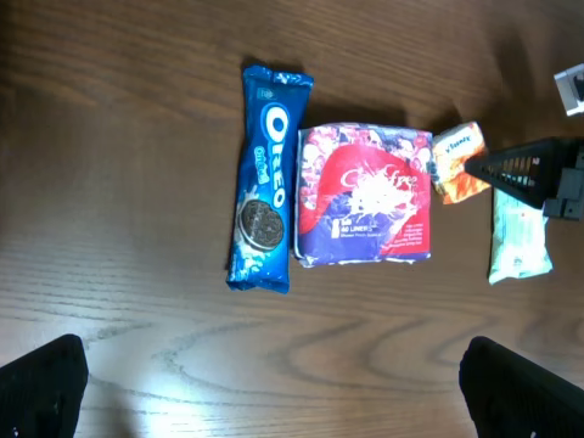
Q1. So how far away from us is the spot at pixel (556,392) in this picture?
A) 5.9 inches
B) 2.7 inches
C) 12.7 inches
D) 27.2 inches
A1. B) 2.7 inches

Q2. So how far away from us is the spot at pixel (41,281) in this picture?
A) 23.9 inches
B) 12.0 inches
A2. B) 12.0 inches

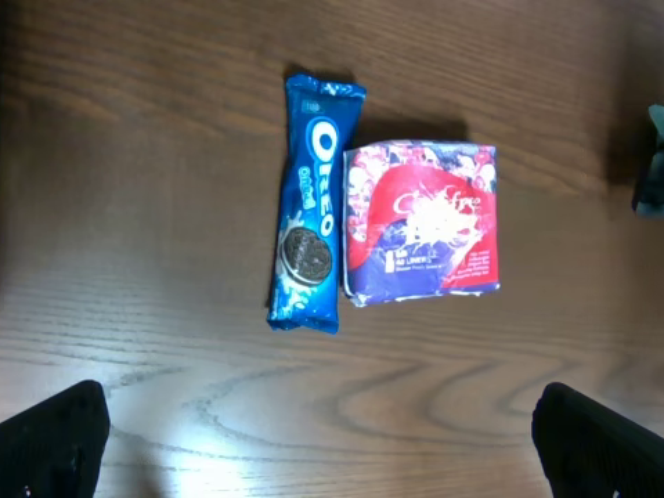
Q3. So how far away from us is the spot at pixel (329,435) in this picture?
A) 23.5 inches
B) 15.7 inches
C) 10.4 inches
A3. B) 15.7 inches

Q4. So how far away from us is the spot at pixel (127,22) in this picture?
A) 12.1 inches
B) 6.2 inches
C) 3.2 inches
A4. A) 12.1 inches

